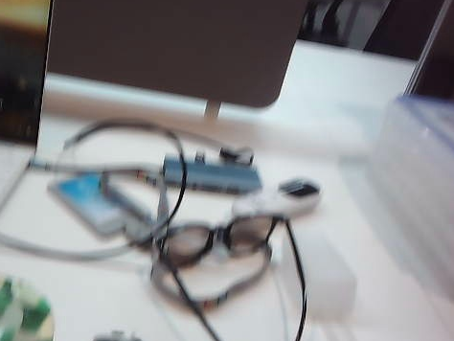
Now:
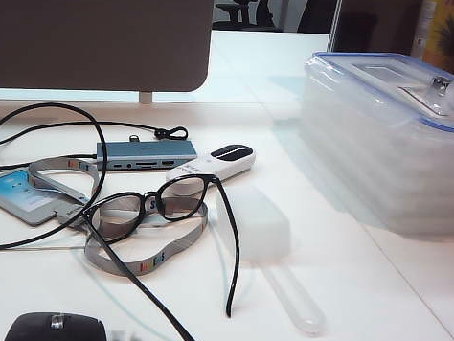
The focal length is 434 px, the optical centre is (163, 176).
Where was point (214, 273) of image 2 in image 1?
[275, 321]
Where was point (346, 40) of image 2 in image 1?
[429, 84]
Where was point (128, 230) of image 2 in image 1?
[193, 261]
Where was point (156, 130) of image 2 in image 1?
[222, 147]
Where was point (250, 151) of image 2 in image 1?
[317, 190]
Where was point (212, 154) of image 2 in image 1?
[281, 189]
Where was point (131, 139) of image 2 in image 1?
[198, 154]
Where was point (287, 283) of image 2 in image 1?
out of view
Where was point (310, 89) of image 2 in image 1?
[388, 134]
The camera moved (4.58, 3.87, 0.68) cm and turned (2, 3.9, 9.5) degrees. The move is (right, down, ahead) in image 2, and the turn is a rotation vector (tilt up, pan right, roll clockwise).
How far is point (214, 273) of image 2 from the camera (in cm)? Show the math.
Same point in image 1: (275, 321)
Lens distortion: small
Corrected for the turn = (275, 321) rotated by (-2, -3.9, -9.5) degrees = (269, 317)
Disparity in x = 269 - 214 = 55 px
Pixels from centre = 269 - 163 = 106 px
Depth = (focal length * move right - pixels from centre * move ahead) / disparity = (434 * 4.58 - 106 * 0.68) / 55 = (1987.72 - 72.08) / 55 = 1915.64 / 55 = 34.8 cm
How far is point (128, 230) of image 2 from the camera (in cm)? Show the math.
Same point in image 1: (193, 261)
Lens distortion: small
Corrected for the turn = (193, 261) rotated by (-2, -3.9, -9.5) degrees = (179, 273)
Disparity in x = 179 - 128 = 51 px
Pixels from centre = 179 - 163 = 16 px
Depth = (focal length * move right - pixels from centre * move ahead) / disparity = (434 * 4.58 - 16 * 0.68) / 51 = (1987.72 - 10.88) / 51 = 1976.84 / 51 = 38.8 cm
